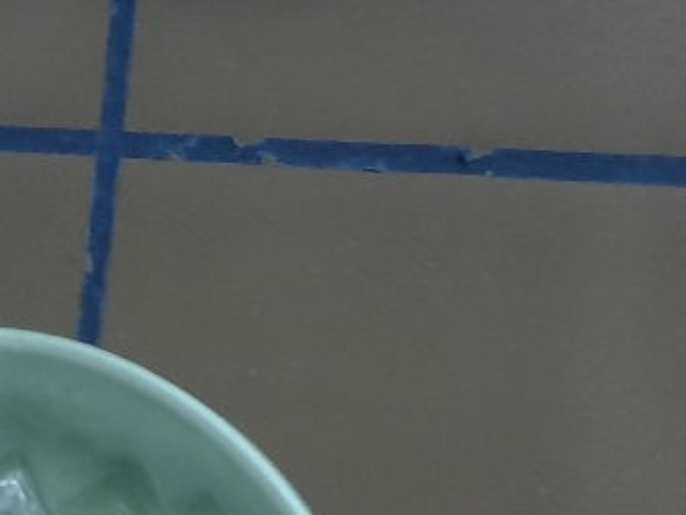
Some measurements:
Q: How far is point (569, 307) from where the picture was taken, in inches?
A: 12.5 in
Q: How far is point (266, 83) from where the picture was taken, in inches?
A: 13.4 in
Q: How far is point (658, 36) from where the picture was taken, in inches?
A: 12.5 in
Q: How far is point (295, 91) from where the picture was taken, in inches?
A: 13.3 in
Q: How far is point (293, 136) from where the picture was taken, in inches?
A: 13.3 in
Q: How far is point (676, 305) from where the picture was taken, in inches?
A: 12.2 in
